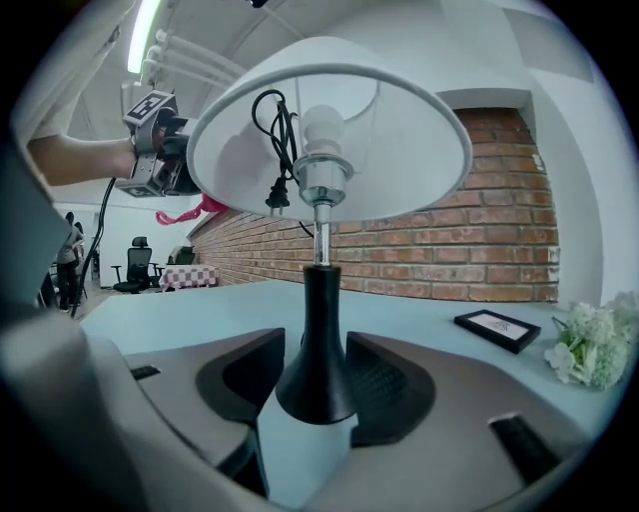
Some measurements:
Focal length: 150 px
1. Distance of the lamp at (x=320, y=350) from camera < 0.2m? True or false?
True
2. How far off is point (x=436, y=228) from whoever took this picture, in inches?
16.0in or so.
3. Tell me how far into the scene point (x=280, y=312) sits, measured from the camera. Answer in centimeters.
The depth is 36.3cm.
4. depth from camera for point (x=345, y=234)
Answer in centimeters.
Roughly 61.1cm from the viewpoint.
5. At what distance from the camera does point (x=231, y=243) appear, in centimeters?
Roughly 137.2cm from the viewpoint.
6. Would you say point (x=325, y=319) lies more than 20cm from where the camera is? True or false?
False
